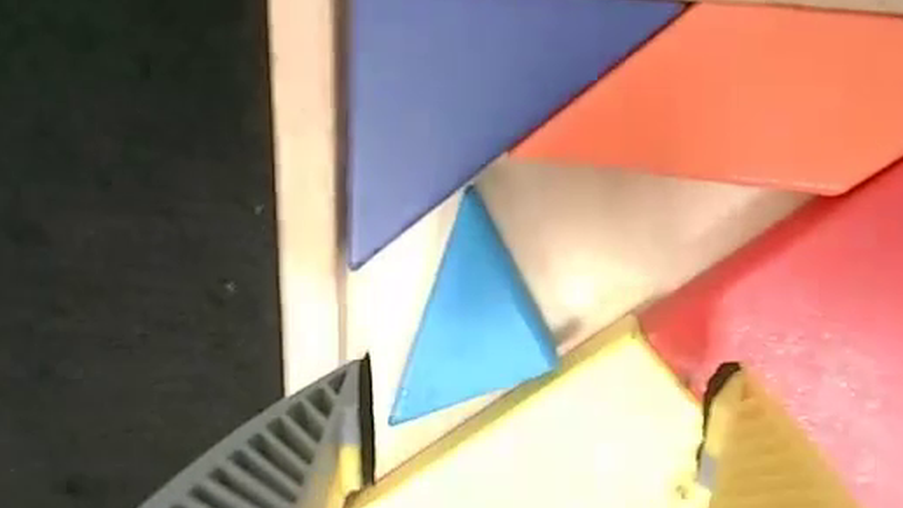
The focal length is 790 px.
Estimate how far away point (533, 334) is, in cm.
13.6
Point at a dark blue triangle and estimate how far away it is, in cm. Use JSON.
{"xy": [465, 86], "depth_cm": 12.4}
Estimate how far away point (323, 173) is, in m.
0.14
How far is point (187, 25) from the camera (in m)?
0.14
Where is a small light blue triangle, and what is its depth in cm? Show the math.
Pixel: (474, 320)
Endpoints: (426, 304), (555, 347)
Span in pixels = √((555 − 426)² + (347 − 304)²) = 136 px
Actual span ≈ 2.4 cm
Depth = focal length × actual span / span in pixels = 790 × 2.4 / 136 = 13.9 cm
